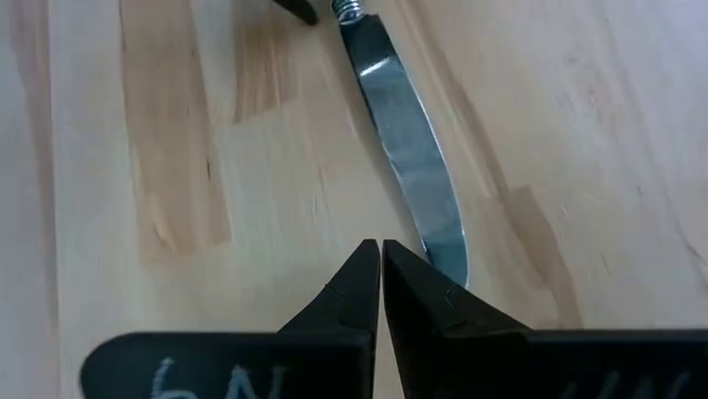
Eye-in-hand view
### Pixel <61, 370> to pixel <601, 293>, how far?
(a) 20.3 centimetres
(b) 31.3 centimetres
a

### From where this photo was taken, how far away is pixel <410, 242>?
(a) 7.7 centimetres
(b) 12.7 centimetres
b

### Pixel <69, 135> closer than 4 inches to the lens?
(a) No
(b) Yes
a

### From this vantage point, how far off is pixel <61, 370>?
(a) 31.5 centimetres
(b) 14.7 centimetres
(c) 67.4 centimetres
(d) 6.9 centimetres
b

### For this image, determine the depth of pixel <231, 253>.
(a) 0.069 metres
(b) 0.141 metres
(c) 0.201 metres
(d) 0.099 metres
b

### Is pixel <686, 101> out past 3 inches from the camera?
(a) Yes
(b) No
a

